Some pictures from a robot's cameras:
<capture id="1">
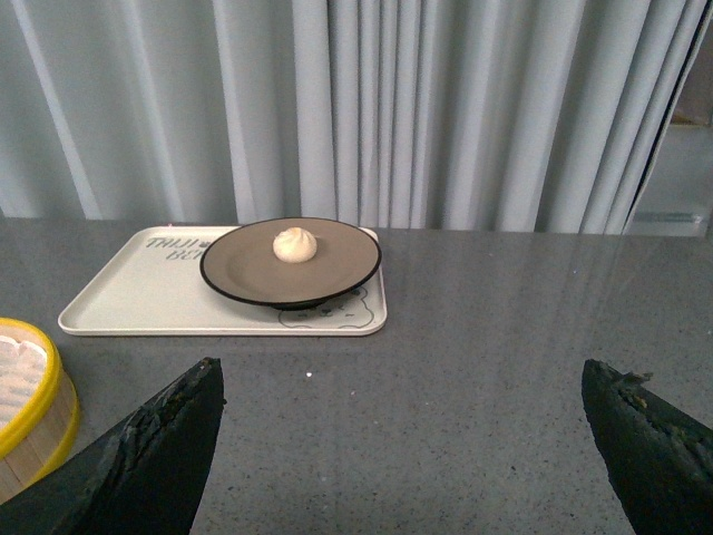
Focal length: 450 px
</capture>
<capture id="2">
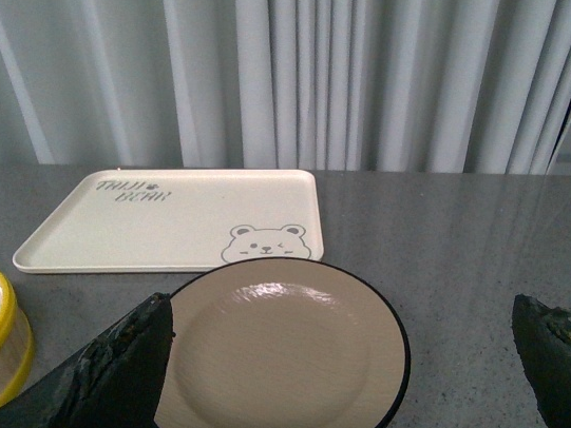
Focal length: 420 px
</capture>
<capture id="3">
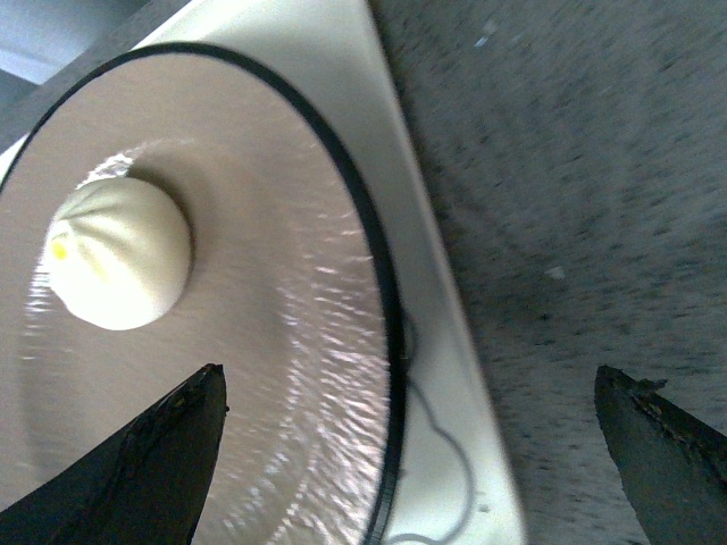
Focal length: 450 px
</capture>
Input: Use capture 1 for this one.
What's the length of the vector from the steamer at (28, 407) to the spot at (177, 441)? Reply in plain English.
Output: About 32.7 cm apart.
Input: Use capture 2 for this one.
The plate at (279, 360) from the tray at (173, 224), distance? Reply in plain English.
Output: I'd say 29.5 cm.
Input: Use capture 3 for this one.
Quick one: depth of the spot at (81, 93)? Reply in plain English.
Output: Close to 18.9 cm.
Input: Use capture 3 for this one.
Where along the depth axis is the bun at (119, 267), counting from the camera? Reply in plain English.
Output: Depth: 16.5 cm.
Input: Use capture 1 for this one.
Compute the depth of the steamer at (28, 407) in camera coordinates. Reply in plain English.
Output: Roughly 32.2 cm.
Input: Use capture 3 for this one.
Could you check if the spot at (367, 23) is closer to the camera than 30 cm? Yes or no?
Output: yes
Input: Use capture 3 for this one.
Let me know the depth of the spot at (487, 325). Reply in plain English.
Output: 15.2 cm, roughly.
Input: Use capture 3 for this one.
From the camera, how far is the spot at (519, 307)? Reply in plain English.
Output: Roughly 14.8 cm from the viewpoint.
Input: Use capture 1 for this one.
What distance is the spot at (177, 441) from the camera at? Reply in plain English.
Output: Depth: 8.0 cm.
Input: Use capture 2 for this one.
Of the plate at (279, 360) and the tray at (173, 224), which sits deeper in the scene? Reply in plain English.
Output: The tray is further away.
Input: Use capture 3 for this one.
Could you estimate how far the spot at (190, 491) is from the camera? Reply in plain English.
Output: 8.6 cm or so.
